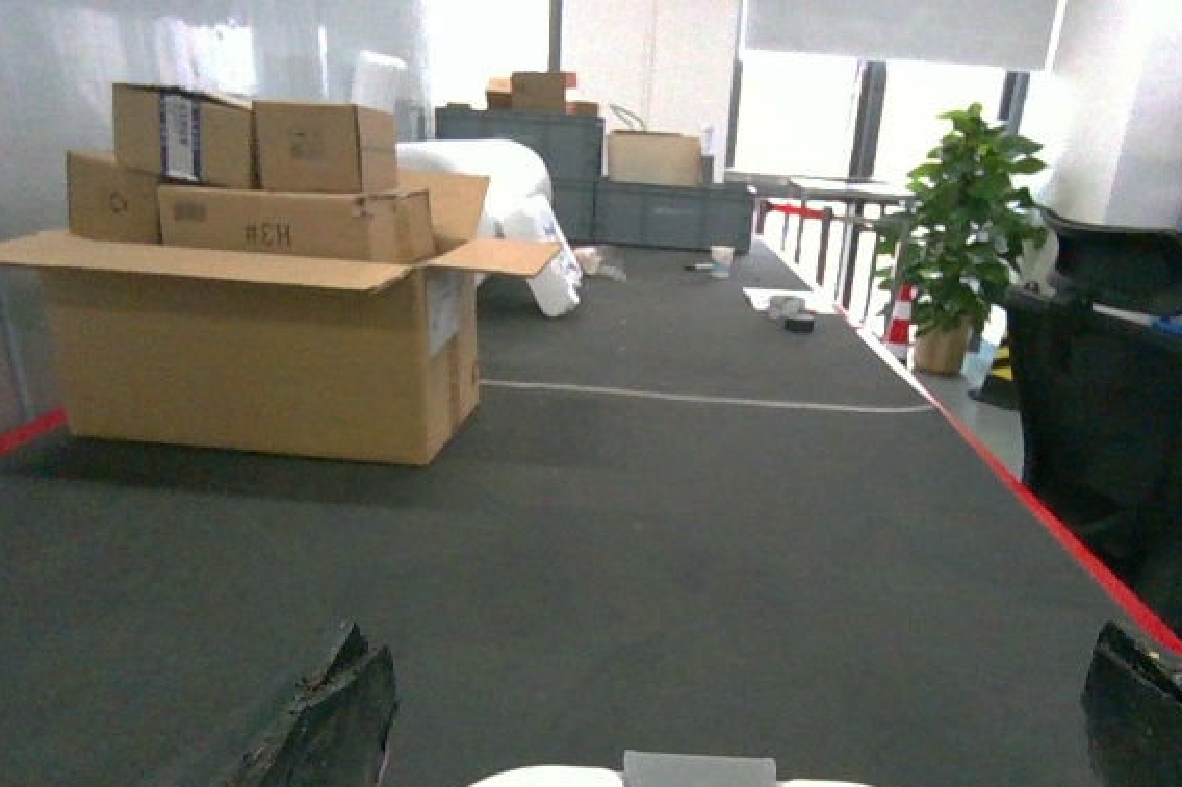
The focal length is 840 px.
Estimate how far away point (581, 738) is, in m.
0.613
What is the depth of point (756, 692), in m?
0.678
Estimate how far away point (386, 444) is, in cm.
102.2
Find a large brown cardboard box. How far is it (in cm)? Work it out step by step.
Location: (173, 132)
Endpoints: (113, 123), (253, 146)
Apparent size = √((253 − 113)² + (146 − 123)²) = 142 px
True size ≈ 15.9 cm
Distance = focal length × true size ÷ apparent size = 840 × 15.9 ÷ 142 = 94.1 cm
